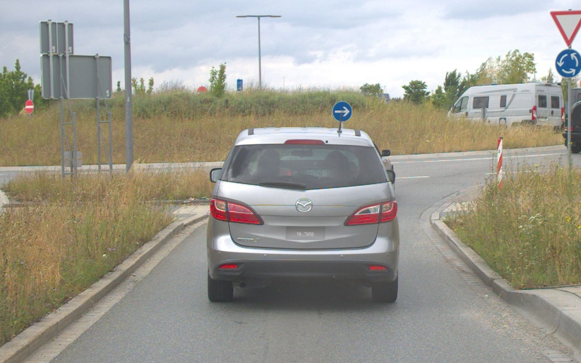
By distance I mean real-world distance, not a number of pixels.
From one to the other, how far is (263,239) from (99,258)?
10.1 ft

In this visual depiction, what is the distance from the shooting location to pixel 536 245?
13837 millimetres

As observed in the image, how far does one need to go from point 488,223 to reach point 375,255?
647 centimetres

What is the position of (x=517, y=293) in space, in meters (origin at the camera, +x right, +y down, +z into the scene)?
(2.10, 1.03, 12.32)

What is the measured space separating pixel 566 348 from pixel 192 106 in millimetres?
34842

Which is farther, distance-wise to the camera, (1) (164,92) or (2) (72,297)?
(1) (164,92)

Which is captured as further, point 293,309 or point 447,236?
point 447,236

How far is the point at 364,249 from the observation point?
1142 centimetres

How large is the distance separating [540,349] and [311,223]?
8.30 feet

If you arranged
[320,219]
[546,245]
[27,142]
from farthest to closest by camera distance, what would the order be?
[27,142] → [546,245] → [320,219]

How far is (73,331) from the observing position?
10.6m

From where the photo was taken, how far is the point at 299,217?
37.4 feet

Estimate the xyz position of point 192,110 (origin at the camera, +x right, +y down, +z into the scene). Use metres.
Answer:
(-3.20, -2.31, 43.85)

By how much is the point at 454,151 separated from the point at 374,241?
2774 cm

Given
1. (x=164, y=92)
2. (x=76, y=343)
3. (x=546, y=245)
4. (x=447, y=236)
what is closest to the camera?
(x=76, y=343)

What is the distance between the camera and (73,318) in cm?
1060

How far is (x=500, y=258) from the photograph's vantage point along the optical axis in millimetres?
14585

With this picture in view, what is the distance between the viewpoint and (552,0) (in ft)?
87.5

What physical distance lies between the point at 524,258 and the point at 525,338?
2.80 m

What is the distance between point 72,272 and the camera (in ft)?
41.0

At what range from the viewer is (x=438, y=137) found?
42.2 m

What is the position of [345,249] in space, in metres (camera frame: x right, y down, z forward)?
(0.47, 0.58, 11.42)

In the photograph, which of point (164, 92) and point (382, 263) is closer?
point (382, 263)
